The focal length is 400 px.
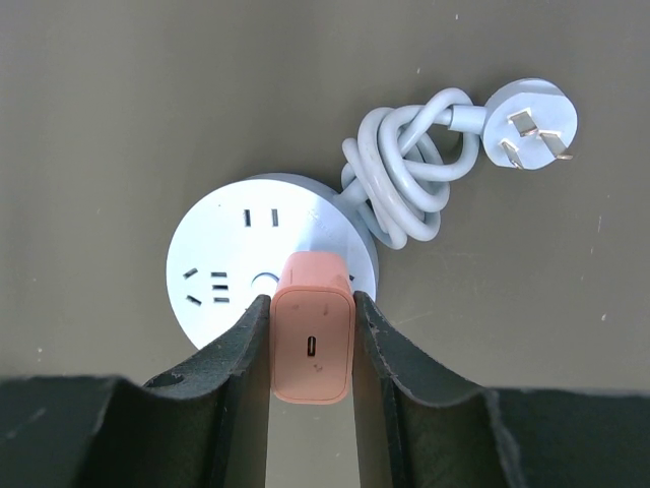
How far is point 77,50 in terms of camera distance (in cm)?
20.1

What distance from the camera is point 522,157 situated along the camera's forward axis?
6.65 inches

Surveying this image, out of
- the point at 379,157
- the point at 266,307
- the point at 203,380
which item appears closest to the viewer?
the point at 203,380

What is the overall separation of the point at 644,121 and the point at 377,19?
130mm

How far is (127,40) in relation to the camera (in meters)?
0.197

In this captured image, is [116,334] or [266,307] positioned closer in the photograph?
[266,307]

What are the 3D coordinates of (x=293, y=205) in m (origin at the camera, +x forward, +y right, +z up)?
(0.174, -0.014, 0.018)

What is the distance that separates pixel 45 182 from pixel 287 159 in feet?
0.452

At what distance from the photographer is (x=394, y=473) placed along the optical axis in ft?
0.208

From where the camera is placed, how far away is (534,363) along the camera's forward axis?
0.680 ft

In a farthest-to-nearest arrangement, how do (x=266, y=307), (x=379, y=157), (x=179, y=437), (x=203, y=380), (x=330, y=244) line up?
(x=330, y=244)
(x=379, y=157)
(x=266, y=307)
(x=203, y=380)
(x=179, y=437)

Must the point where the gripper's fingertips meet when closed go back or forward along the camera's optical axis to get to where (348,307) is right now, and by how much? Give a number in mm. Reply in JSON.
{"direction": "back", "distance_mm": 20}

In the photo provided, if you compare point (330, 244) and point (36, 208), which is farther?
point (36, 208)

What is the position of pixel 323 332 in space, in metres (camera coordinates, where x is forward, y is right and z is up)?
(0.131, 0.000, -0.028)

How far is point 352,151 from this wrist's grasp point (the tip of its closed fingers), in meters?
0.062

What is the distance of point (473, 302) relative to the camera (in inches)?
8.04

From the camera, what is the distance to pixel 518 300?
0.201 m

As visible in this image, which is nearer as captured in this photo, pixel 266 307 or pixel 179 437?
pixel 179 437

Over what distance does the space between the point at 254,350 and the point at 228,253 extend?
98 millimetres

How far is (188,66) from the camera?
0.645ft

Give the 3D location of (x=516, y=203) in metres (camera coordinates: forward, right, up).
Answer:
(0.192, 0.093, 0.021)

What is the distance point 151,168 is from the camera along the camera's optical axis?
20.9 centimetres

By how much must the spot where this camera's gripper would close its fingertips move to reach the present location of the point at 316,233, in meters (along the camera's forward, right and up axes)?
(0.025, 0.000, 0.026)

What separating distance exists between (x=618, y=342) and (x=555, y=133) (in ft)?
0.379

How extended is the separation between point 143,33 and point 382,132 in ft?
0.443

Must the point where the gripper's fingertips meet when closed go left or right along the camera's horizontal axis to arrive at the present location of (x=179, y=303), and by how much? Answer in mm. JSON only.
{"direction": "left", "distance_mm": 67}

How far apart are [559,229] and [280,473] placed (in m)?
0.208
